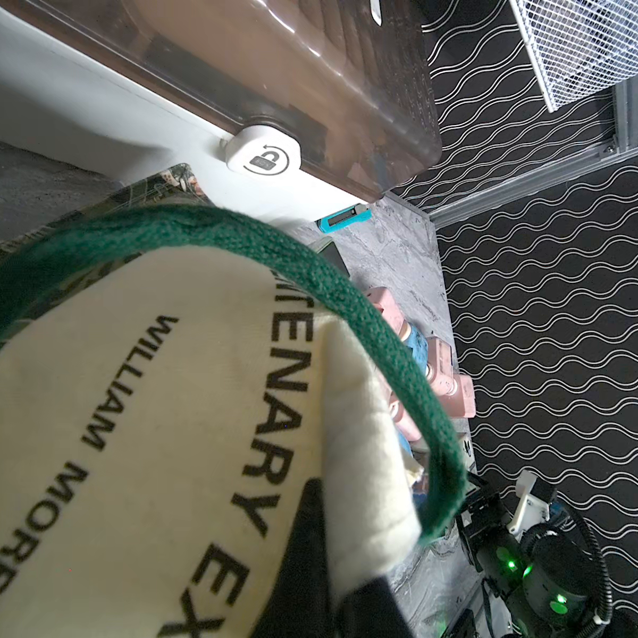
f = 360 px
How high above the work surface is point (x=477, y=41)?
0.248 metres

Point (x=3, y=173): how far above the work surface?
0.000 metres

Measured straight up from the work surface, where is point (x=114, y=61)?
0.136 metres

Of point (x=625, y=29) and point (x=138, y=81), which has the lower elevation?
Point (x=138, y=81)

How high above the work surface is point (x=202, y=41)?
0.172 metres

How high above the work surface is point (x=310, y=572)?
0.255 metres

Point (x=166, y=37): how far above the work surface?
0.163 metres

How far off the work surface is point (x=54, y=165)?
0.000 metres

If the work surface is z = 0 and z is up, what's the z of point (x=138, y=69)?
0.138 metres

